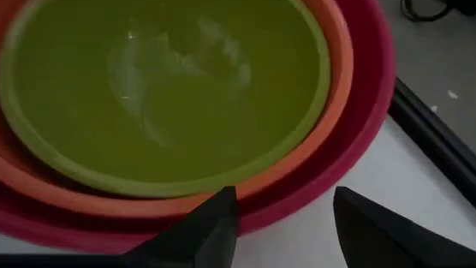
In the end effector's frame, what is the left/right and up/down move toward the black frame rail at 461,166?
It's 0.171 meters to the right and 0.045 meters down.
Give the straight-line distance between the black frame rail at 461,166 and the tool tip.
It measures 0.219 meters.
